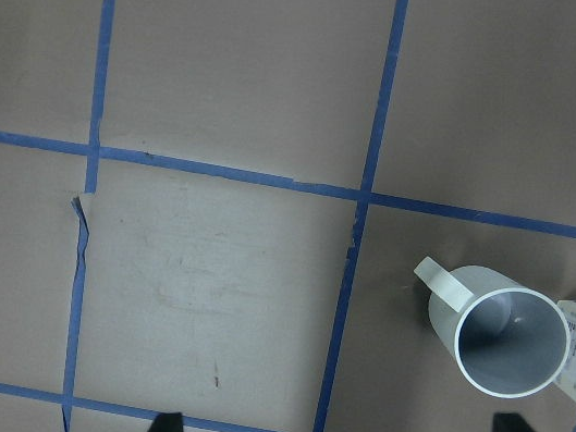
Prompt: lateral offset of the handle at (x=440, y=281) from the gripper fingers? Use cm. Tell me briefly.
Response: Just about 9.4 centimetres to the right.

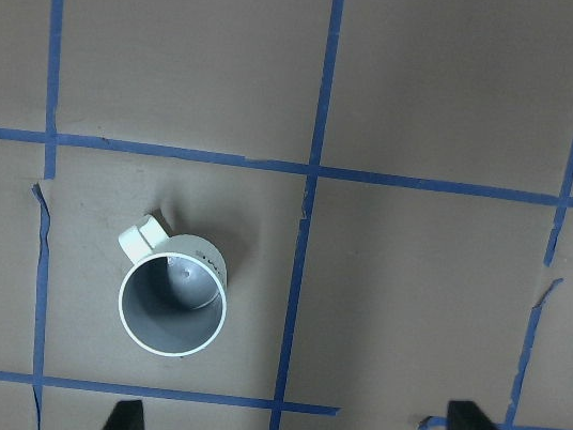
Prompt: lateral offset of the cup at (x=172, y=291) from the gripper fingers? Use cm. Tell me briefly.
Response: Just about 9.3 centimetres to the left.

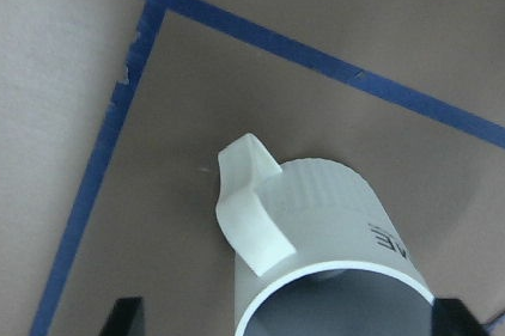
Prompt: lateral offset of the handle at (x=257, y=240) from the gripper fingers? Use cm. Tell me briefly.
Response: Just about 0.7 centimetres to the left.

